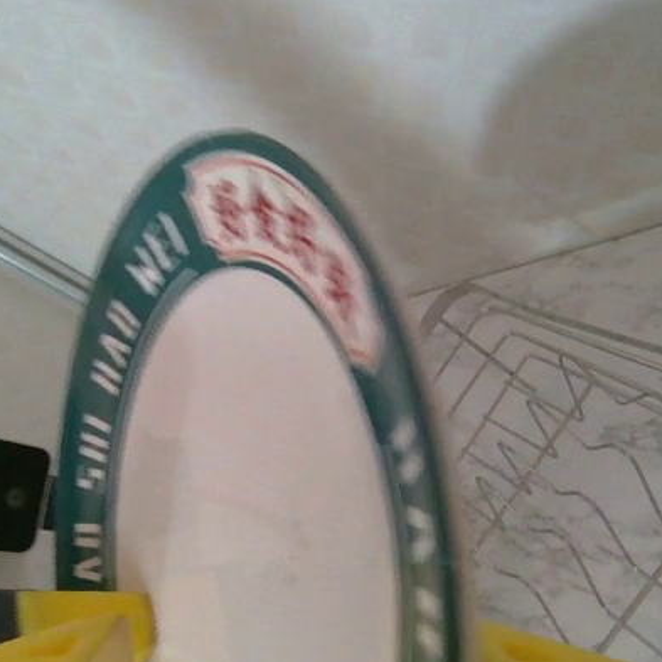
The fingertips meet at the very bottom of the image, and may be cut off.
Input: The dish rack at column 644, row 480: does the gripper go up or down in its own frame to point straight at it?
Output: down
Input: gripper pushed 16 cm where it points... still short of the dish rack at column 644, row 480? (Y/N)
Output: Y
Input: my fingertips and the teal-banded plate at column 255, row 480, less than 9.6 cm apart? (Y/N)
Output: Y
